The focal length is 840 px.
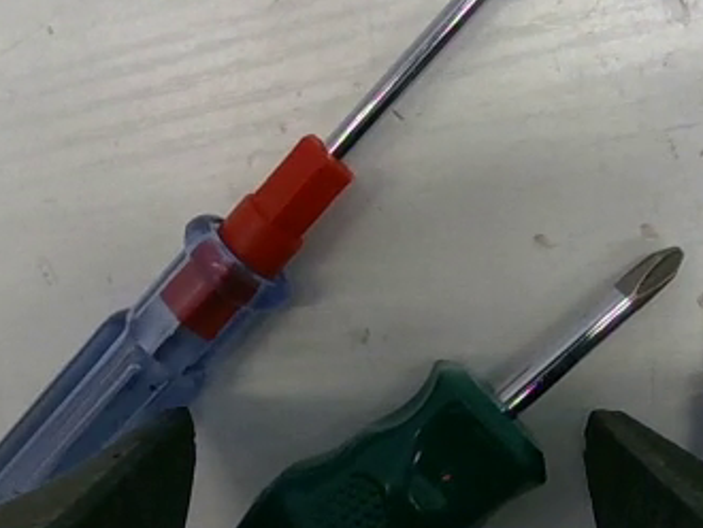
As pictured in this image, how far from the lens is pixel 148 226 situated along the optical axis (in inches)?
6.10

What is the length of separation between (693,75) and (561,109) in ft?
0.072

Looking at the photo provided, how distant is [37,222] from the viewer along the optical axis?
0.520ft

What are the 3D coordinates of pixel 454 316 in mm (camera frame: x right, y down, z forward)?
(18, 9, 147)

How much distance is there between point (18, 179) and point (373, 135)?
6.7 centimetres

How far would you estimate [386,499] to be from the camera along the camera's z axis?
12.9 cm

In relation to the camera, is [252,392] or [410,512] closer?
[410,512]

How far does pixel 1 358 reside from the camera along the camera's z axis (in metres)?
0.163

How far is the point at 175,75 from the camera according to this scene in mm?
151

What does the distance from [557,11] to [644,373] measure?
0.207ft

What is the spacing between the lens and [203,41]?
14.9cm

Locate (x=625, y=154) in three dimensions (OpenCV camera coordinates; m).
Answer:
(0.046, -0.018, 0.139)

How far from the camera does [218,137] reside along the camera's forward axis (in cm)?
15.1

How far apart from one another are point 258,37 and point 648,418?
95 mm

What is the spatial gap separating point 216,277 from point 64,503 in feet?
0.148

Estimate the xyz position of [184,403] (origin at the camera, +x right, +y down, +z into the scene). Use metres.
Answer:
(-0.030, 0.025, 0.152)

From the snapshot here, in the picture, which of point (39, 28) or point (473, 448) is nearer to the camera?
point (473, 448)

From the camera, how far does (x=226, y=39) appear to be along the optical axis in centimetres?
14.8

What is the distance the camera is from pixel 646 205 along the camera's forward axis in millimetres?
139

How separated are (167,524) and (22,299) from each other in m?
0.055
